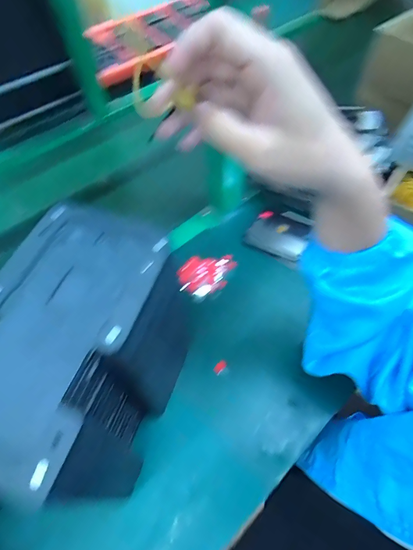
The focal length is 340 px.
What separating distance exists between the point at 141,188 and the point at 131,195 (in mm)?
27

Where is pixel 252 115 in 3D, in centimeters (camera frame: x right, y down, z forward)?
(3.0, -10.5, 22.1)

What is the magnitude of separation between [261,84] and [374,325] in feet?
0.717

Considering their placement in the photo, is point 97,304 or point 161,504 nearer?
point 97,304

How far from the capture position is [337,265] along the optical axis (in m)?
0.289

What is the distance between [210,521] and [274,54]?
410 millimetres

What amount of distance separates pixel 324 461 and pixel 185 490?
0.156 meters

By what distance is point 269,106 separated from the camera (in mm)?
212

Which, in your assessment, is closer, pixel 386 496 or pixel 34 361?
pixel 34 361

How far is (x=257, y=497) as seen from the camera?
35.4cm

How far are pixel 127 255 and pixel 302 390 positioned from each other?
0.982 feet

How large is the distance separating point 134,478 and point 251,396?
0.165 metres

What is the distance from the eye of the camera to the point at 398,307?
29.3cm

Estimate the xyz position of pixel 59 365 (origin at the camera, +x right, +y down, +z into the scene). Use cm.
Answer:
(-8.9, 5.5, 20.3)

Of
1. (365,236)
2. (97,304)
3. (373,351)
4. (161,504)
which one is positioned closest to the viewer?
(97,304)

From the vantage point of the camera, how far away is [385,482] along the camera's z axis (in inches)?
11.39

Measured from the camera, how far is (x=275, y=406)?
41.6 cm

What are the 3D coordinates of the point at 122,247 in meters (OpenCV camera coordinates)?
(-0.066, -0.022, 0.261)

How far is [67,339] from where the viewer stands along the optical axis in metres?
0.215

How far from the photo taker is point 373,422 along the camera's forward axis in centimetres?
32.7

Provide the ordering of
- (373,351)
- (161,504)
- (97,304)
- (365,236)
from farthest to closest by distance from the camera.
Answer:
(161,504) → (373,351) → (365,236) → (97,304)

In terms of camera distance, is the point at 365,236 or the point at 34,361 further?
the point at 365,236

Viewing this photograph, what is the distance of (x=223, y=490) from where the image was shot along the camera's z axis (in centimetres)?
36.0
